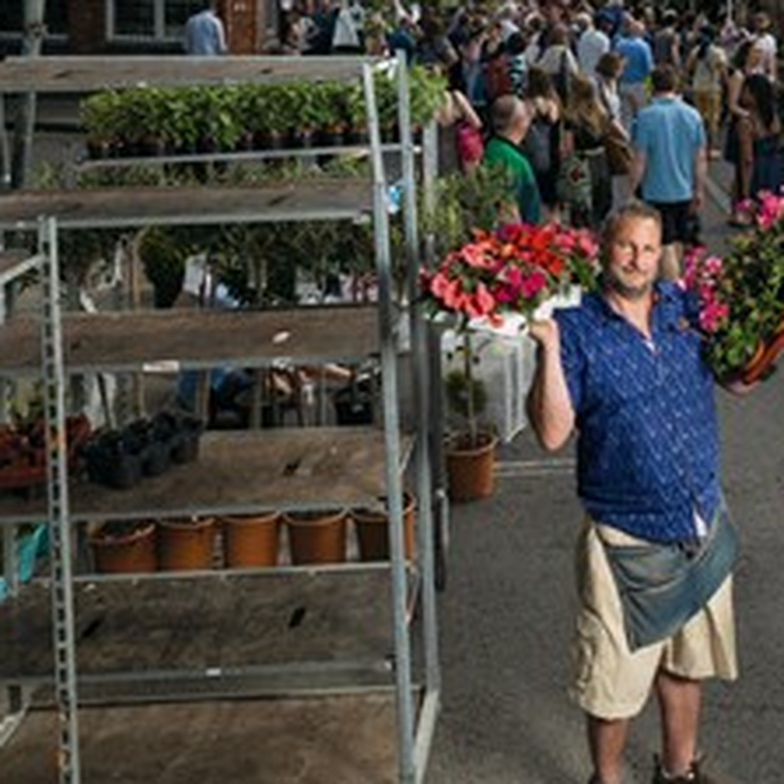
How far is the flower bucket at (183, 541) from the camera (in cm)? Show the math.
Opposite edges: (157, 545), (217, 545)
Physical size ≈ 24.4 cm
Size in pixels = 217 − 157 = 60 px
Focal length ≈ 1640 px
Depth = focal length × physical size / size in pixels = 1640 × 24.4 / 60 = 666.9 cm
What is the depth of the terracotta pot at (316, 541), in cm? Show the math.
Opposite edges: (286, 538), (347, 538)
Physical size ≈ 25.4 cm
Size in pixels = 347 − 286 = 61 px
Depth = focal length × physical size / size in pixels = 1640 × 25.4 / 61 = 682.9 cm
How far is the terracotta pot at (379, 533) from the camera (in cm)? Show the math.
Opposite edges: (408, 494), (408, 560)
Physical size ≈ 27.6 cm
Size in pixels = 560 − 494 = 66 px
Depth = focal length × physical size / size in pixels = 1640 × 27.6 / 66 = 685.8 cm
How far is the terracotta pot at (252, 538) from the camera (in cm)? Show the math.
Opposite edges: (222, 541), (280, 541)
Physical size ≈ 23.6 cm
Size in pixels = 280 − 222 = 58 px
Depth = focal length × physical size / size in pixels = 1640 × 23.6 / 58 = 667.3 cm
